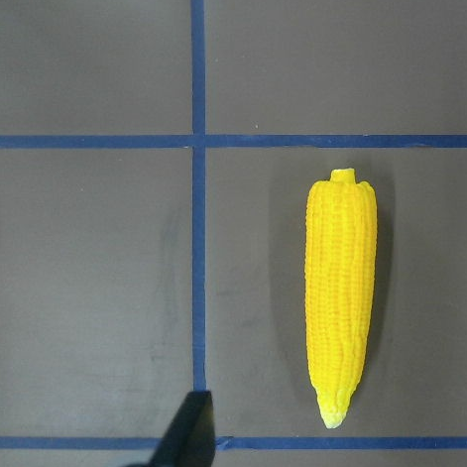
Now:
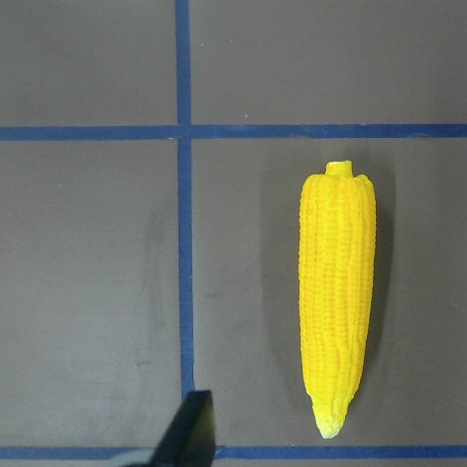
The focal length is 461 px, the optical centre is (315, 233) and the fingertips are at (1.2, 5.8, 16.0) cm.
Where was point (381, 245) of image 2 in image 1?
[381, 247]
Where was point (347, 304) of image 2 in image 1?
[350, 301]
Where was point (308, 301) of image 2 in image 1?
[314, 299]
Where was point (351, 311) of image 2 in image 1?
[354, 308]
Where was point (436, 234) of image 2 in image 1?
[433, 237]
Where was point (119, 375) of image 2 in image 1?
[134, 369]
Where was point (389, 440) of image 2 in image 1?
[389, 431]
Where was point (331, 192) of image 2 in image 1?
[336, 197]
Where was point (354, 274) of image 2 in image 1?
[357, 273]
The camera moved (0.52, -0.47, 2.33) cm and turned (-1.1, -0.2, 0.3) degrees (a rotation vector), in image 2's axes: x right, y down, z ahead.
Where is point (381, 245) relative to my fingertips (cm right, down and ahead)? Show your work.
Match in image 1: (381, 247)
Lens distortion: small
Without the rotation = (381, 247) rotated by (1.1, 0.2, -0.3) degrees = (383, 238)
Shift in y = 238 - 245 = -7 px, too small to triangulate
Depth: about 33.3 cm
Right of the camera = (x - centre x) * depth / focal length = (381 - 315) * 33.3 / 461 = 4.8 cm
Down from the camera = (y - centre y) * depth / focal length = (245 - 233) * 33.3 / 461 = 0.9 cm
Offset = (right, down, depth) - fingertips = (4.8, 0.9, 33.3) - (1.2, 5.8, 16.0) = (3.6, -4.9, 17.3) cm
Between the fingers? no
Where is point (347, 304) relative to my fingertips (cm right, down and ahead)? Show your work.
Match in image 1: (350, 301)
Lens distortion: small
Without the rotation = (350, 301) rotated by (1.1, 0.2, -0.3) degrees = (352, 292)
Shift in y = 292 - 304 = -12 px
Pixels from centre = 292 - 233 = 59 px
Depth = (focal length * move down - pixels from centre * move ahead) / shift = (461 * (-0.47) - 59 * 2.33) / (-12) = (-216.67 - 137.47) / (-12) = -354.14 / (-12) = 29.5 cm
Right of the camera = (x - centre x) * depth / focal length = (347 - 315) * 29.5 / 461 = 2.0 cm
Down from the camera = (y - centre y) * depth / focal length = (304 - 233) * 29.5 / 461 = 4.5 cm
Offset = (right, down, depth) - fingertips = (2.0, 4.5, 29.5) - (1.2, 5.8, 16.0) = (0.8, -1.3, 13.5) cm
Between the fingers? no
